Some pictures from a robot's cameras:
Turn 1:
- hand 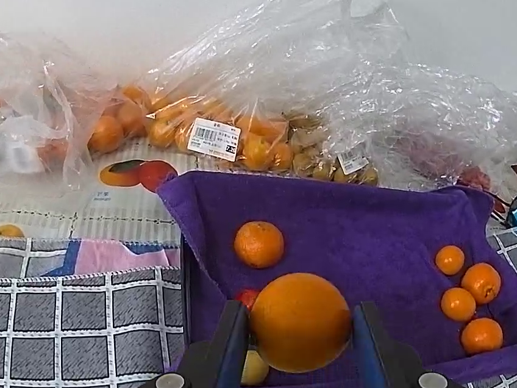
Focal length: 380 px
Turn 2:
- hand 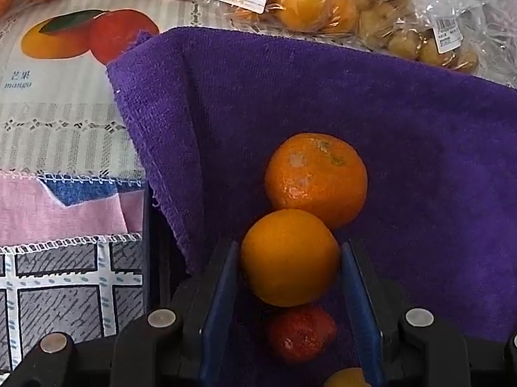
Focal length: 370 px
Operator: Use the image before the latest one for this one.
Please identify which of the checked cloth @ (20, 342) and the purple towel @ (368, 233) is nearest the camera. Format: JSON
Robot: {"value": "checked cloth"}
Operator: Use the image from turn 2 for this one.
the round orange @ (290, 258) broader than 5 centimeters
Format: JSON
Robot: {"value": false}
